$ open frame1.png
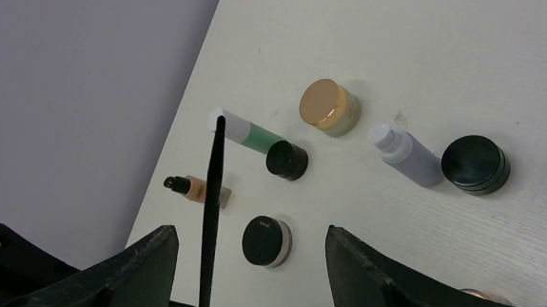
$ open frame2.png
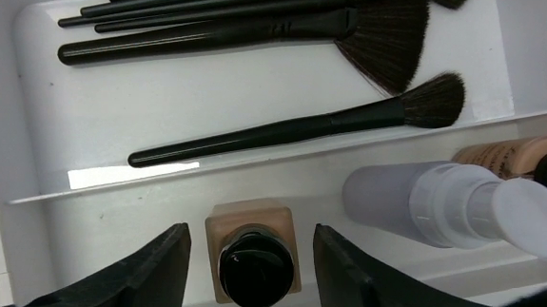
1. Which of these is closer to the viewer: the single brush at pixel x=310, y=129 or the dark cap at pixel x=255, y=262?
the dark cap
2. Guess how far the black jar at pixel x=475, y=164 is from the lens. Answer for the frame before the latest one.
around 0.302 metres
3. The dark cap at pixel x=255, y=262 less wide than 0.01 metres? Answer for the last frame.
no
